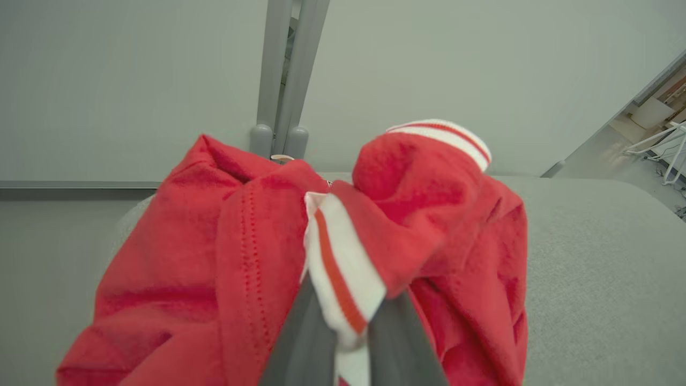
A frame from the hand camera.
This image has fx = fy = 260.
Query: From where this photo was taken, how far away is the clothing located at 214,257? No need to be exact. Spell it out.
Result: one hundred eleven millimetres
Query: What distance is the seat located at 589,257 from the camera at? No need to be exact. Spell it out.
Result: three hundred sixteen millimetres
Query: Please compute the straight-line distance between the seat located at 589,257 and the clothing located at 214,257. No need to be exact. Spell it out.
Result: four hundred twenty-two millimetres
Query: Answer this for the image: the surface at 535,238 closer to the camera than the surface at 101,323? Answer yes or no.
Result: no
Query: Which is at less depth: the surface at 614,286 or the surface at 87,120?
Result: the surface at 614,286
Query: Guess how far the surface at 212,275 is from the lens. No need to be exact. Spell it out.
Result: one hundred nine millimetres
